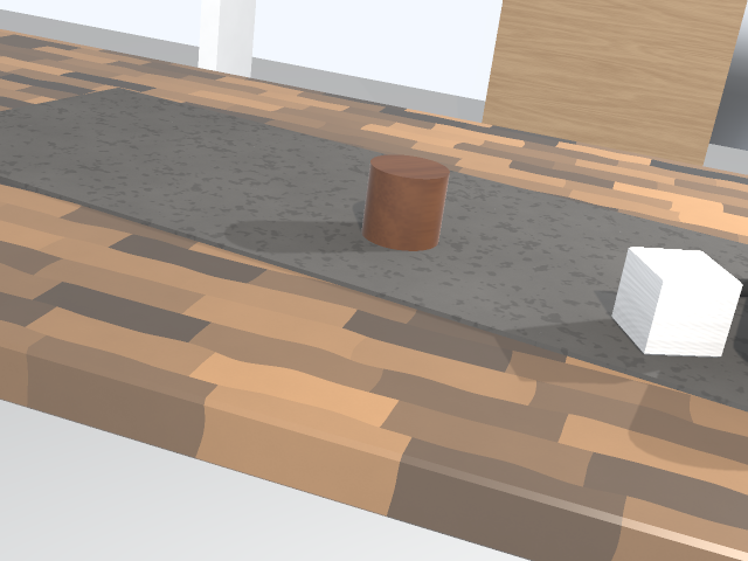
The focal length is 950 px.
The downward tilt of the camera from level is 23°.
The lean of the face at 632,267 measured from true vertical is 0°.
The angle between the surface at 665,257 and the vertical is 90°.
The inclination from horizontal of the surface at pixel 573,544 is 90°.
